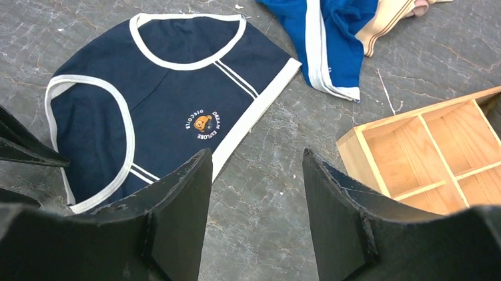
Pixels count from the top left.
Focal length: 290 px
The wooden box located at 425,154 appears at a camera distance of 31.0 cm.
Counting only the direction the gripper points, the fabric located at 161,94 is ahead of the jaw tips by 15.6 cm.
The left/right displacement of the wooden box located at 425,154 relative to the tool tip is 18.0 cm right.
